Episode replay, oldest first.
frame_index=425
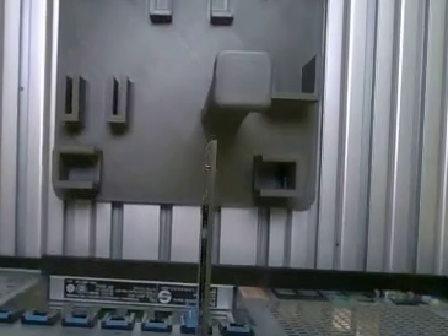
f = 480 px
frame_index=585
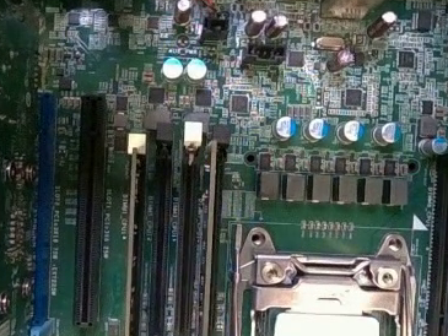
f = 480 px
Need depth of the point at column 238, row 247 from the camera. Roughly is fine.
19 centimetres.
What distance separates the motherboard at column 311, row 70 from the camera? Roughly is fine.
20 centimetres.
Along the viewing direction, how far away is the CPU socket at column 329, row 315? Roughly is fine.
19 centimetres.
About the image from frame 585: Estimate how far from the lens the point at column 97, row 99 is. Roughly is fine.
19 centimetres.
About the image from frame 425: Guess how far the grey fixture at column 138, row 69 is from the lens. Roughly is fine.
38 centimetres.
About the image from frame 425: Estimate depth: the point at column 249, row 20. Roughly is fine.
39 centimetres.
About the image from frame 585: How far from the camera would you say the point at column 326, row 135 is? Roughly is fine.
20 centimetres.
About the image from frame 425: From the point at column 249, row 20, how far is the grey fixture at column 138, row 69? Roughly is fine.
9 centimetres.
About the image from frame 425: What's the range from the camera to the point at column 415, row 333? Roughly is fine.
27 centimetres.
